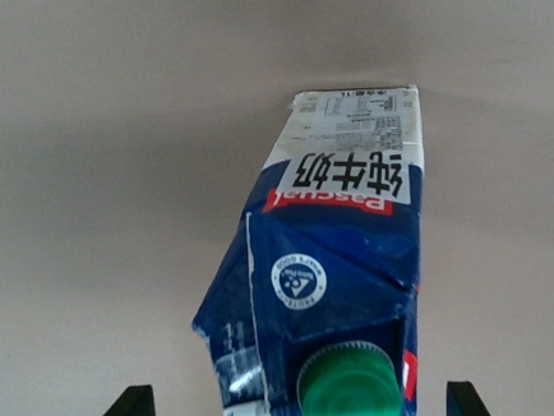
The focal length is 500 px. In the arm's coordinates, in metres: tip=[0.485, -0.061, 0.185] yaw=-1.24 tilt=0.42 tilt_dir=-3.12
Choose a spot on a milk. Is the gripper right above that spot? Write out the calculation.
Milk: pixel (331, 312)
Where the gripper would land: (301, 391)
Error right in the image ≈ 0.010 m
Error up in the image ≈ 0.036 m
Image right, in the arm's axes = (cos(yaw), sin(yaw)) = (cos(-1.24), sin(-1.24)) = (0.325, -0.946)
Image up, in the arm's axes = (-sin(yaw), cos(yaw)) = (0.946, 0.325)
Move = error right × image right + error up × image up = 0.010 × (0.325, -0.946) + 0.036 × (0.946, 0.325) = (0.037, 0.002) m
Target = tip + move = (0.485, -0.061) + (0.037, 0.002) = (0.522, -0.059) m
Length of the move = √(0.037² + 0.002²) = 0.037 m
Lined up (within 0.02 m)? 0.037 ≥ 0.02, so no
